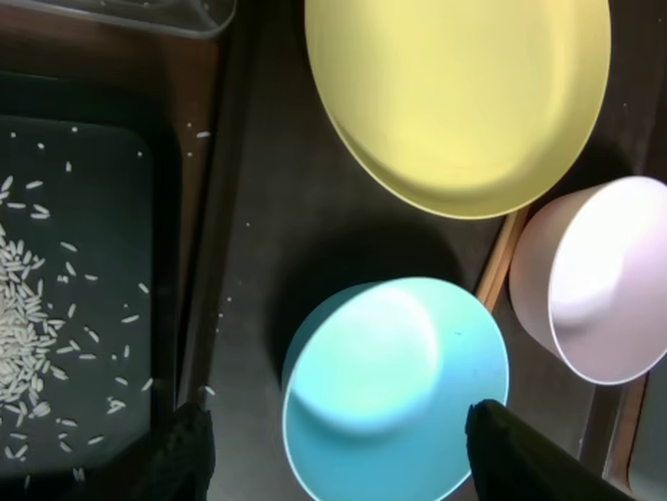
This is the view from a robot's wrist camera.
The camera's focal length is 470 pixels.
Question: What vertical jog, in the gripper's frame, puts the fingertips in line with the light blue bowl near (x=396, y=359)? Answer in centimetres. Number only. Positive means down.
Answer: 9.6

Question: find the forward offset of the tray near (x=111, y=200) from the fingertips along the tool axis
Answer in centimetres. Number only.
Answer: 12.4

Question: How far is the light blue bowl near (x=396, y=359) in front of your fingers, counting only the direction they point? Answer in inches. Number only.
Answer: 5.7

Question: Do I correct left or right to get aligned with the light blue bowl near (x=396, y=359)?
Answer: right

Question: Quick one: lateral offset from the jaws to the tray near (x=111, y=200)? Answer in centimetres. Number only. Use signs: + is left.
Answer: 9.9

